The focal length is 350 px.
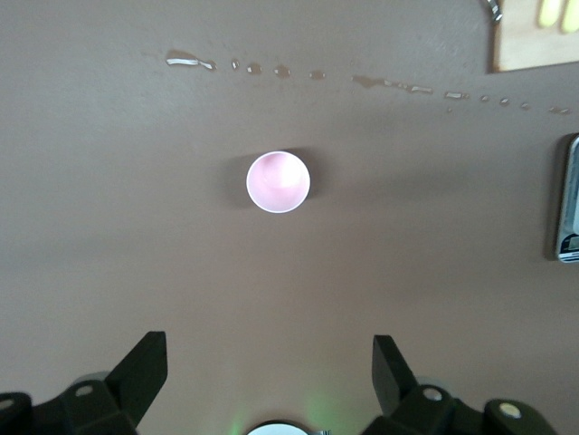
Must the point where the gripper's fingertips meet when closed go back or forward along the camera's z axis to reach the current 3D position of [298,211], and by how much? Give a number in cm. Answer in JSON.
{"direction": "forward", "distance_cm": 36.3}

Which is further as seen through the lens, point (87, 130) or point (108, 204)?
point (108, 204)

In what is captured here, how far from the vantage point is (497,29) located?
0.452 metres

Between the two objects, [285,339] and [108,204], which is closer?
[108,204]

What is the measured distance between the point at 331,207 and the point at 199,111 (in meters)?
0.232

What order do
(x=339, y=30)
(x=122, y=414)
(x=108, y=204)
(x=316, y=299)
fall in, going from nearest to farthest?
1. (x=122, y=414)
2. (x=339, y=30)
3. (x=108, y=204)
4. (x=316, y=299)

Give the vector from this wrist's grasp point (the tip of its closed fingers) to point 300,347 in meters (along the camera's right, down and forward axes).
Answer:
(0.025, 0.156, 0.441)

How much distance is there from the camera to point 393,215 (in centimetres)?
53.6

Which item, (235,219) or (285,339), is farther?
(285,339)

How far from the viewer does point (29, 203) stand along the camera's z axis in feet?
1.652

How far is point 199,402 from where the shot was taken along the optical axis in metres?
0.635

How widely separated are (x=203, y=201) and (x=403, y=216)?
0.996 ft

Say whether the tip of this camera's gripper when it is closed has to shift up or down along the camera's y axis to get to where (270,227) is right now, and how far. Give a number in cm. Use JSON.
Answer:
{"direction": "up", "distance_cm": 5.4}

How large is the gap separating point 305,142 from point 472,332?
17.41 inches

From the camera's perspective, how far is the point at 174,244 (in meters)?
0.534

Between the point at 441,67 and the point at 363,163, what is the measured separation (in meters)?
0.162

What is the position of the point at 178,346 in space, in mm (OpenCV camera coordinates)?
(-194, 213, 594)

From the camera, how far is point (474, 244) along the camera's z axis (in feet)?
1.828

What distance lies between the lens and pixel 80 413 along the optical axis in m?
0.097

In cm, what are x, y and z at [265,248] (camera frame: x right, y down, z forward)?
(-4.1, 4.2, 54.4)

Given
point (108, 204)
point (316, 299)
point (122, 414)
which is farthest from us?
point (316, 299)

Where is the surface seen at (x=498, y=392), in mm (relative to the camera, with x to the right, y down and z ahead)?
(392, 325, 659)

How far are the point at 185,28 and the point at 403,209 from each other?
0.391 metres

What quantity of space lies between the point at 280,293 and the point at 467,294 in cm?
31.4

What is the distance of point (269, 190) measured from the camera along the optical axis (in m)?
0.498

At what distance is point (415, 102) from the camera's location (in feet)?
1.584

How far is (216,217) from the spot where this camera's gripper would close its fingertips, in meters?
0.380
